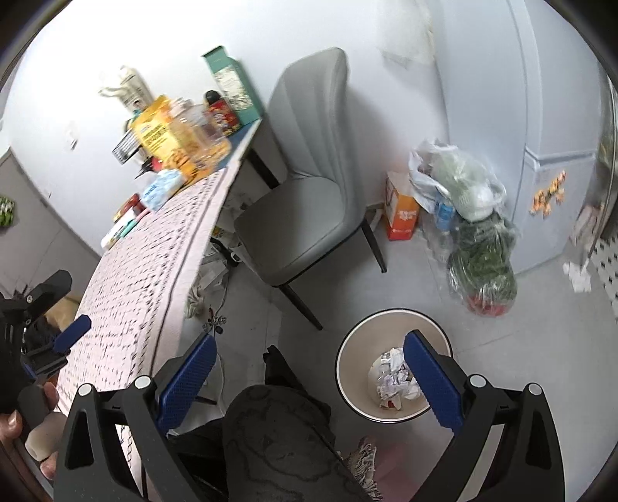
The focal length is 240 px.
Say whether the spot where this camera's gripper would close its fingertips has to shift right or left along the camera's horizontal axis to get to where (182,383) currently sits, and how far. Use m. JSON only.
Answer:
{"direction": "left", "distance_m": 0.050}

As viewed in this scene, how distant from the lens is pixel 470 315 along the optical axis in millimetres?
774

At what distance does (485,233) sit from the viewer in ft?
1.955

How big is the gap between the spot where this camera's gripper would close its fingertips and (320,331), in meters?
0.913

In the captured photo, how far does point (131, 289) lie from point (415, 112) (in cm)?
113.9

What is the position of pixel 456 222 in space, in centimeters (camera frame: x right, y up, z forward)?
(52.8, 15.3, 72.3)

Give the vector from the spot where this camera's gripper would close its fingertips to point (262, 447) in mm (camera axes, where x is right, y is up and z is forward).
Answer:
(-68, -225, 132)

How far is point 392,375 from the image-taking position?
572mm

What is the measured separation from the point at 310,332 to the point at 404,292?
444 millimetres

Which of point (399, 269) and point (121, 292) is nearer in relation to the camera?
point (121, 292)

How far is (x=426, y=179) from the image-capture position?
0.732m

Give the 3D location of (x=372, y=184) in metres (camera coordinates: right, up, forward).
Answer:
(0.315, 0.400, 1.100)

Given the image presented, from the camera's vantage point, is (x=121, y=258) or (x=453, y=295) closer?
(x=121, y=258)

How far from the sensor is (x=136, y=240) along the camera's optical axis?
0.518 meters

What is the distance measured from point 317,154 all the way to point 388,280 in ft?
2.009

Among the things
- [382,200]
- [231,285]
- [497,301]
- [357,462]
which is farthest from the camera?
[231,285]

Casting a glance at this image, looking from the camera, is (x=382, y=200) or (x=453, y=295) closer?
(x=453, y=295)

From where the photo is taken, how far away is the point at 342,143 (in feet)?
1.727

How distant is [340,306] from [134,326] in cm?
85.7

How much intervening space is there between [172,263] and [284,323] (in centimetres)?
81.4

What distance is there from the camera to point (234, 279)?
1428 millimetres

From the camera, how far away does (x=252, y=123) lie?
76.4cm

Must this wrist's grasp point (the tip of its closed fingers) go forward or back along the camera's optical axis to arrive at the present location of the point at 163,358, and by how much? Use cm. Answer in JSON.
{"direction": "forward", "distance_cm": 10.3}

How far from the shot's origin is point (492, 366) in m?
0.623

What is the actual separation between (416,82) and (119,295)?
46.97 inches

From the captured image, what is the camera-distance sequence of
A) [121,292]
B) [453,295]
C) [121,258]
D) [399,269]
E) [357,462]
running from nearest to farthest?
[357,462] → [121,292] → [121,258] → [453,295] → [399,269]

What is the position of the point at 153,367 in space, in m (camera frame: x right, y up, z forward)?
(-0.190, -0.126, 0.225)
